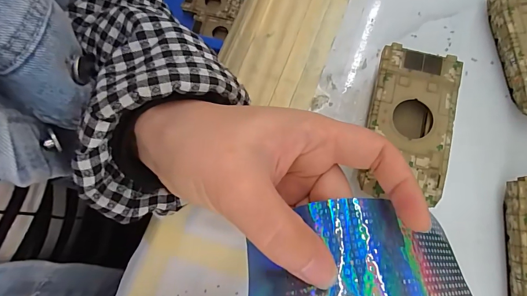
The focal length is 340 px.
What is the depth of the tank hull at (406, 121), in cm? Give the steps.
Opposite edges: (400, 44), (376, 196)
Actual span: about 9.9 cm
Span in pixels = sqrt((400 - 376)^2 + (196 - 44)^2) = 154 px
Depth = focal length * actual span / span in pixels = 340 * 9.9 / 154 = 21.9 cm
